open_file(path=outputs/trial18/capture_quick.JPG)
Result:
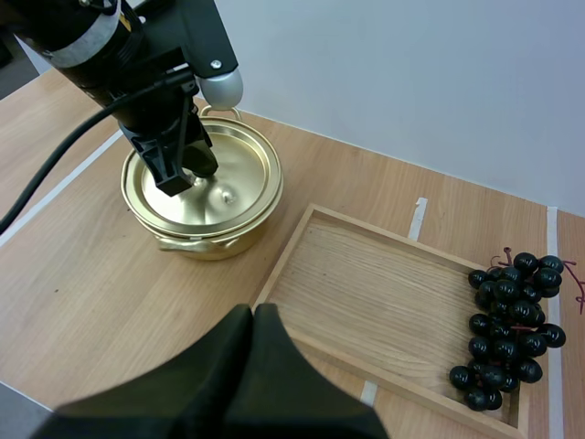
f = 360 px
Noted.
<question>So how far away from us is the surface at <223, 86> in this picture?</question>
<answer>24.7 cm</answer>
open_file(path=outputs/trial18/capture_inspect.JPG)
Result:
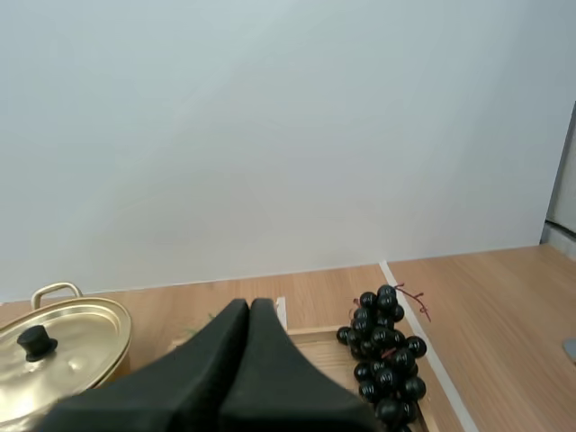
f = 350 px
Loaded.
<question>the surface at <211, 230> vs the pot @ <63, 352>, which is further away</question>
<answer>The surface at <211, 230></answer>
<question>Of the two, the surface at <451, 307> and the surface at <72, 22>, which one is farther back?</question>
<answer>The surface at <451, 307></answer>
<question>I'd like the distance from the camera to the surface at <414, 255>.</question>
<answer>55.2 cm</answer>
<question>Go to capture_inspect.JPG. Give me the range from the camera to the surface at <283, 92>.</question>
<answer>42.8 cm</answer>
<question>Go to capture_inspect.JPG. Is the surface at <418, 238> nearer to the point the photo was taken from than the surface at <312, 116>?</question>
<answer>No</answer>
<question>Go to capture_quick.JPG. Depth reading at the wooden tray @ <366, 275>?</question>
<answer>39.5 cm</answer>
